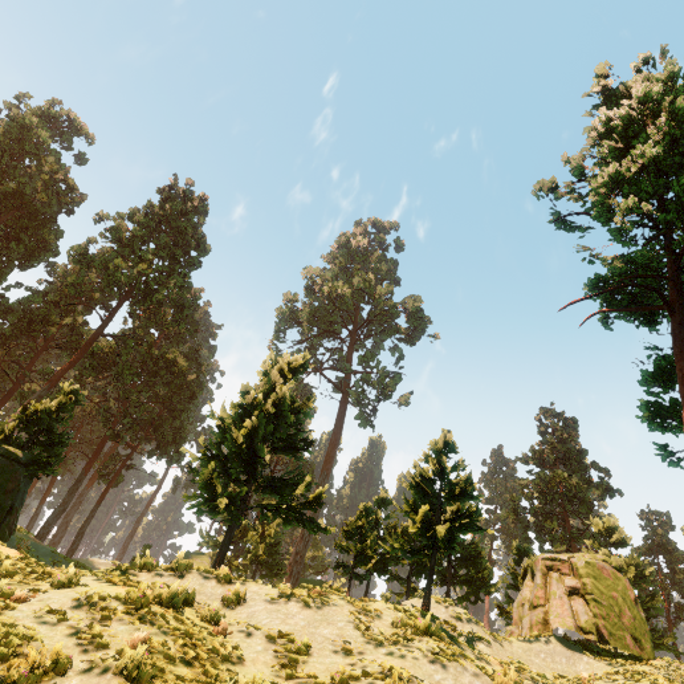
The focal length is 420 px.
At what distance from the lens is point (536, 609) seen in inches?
776

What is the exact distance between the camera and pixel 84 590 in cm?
968

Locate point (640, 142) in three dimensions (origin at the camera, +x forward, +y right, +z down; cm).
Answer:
(1348, 977, -655)

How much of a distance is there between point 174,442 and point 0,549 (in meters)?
34.6

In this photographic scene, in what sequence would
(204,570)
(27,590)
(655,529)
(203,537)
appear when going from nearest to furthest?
(27,590), (204,570), (203,537), (655,529)

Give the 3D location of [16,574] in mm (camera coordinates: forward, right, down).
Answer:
(10660, -7905, 5612)

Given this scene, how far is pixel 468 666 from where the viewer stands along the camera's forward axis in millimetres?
9870

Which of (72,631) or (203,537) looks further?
(203,537)

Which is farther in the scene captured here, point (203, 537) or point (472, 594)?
point (203, 537)

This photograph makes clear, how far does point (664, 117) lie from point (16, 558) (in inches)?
937

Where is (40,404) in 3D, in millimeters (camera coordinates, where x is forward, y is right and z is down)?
(17709, -12441, 2541)

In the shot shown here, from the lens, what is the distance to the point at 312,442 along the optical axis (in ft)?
67.5

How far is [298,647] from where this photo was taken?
9557mm

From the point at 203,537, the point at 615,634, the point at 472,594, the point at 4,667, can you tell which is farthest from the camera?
the point at 203,537

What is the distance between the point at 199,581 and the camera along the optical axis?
12.2m

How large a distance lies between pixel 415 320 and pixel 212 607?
48.3 m

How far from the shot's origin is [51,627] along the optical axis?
7.99m

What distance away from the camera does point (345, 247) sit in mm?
64030

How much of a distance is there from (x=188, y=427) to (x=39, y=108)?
141ft

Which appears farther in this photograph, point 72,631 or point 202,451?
point 202,451

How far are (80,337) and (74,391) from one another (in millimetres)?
24728

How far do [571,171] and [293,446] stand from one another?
16857 mm

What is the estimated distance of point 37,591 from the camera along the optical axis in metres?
9.67
